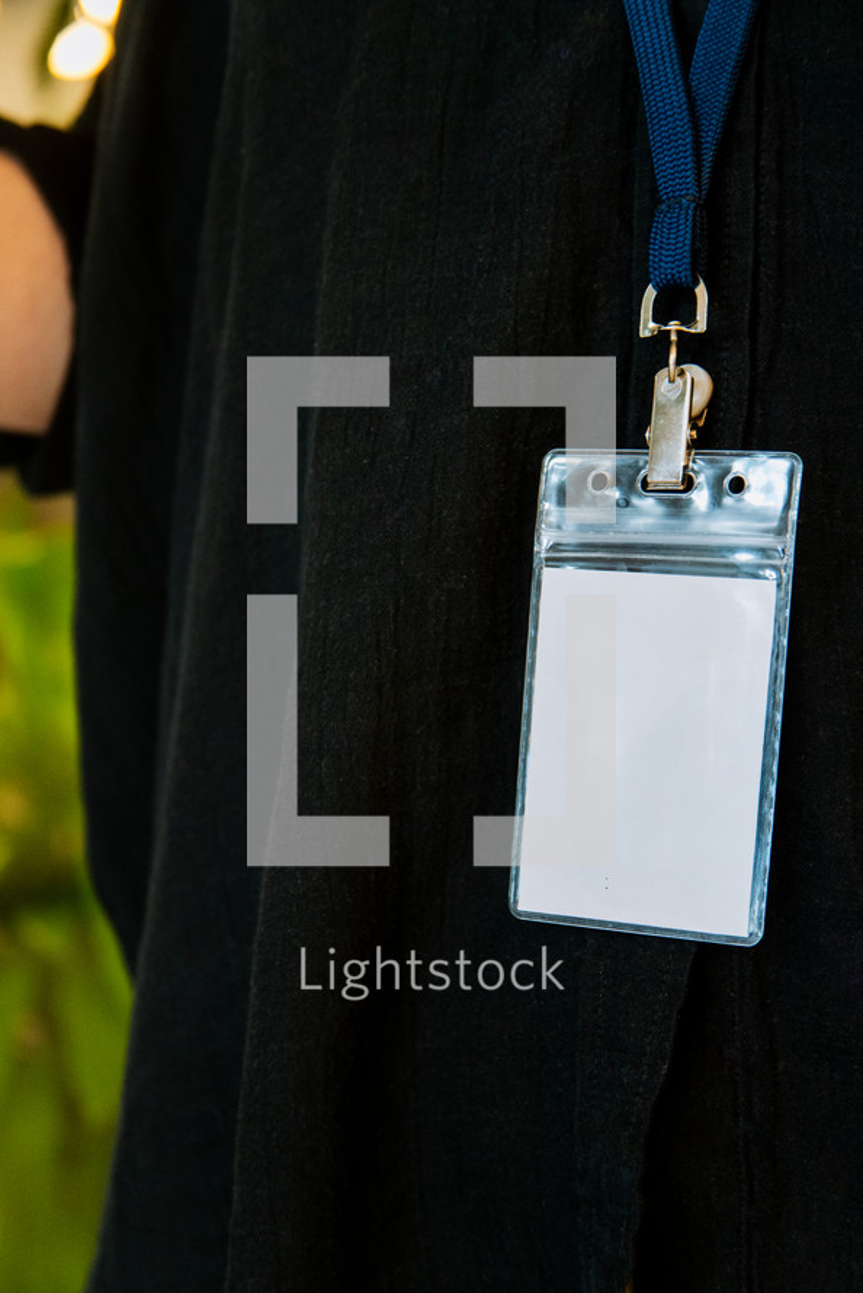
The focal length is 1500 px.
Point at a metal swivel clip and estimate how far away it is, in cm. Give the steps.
Pixel: (674, 398)
Endpoints: (670, 488), (699, 279)
Size in the image = √((699 - 670)² + (488 - 279)²) = 211 px
Physical size ≈ 4.9 cm
Distance = focal length × physical size / size in the image = 1500 × 4.9 / 211 = 34.8 cm
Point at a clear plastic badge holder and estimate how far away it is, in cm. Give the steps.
Pixel: (654, 695)
Endpoints: (632, 930), (702, 455)
Size in the image = √((702 - 632)² + (930 - 455)²) = 480 px
Physical size ≈ 11.3 cm
Distance = focal length × physical size / size in the image = 1500 × 11.3 / 480 = 35.3 cm
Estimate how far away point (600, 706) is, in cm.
35.7
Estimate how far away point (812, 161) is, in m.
0.358
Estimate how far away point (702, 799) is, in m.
0.350
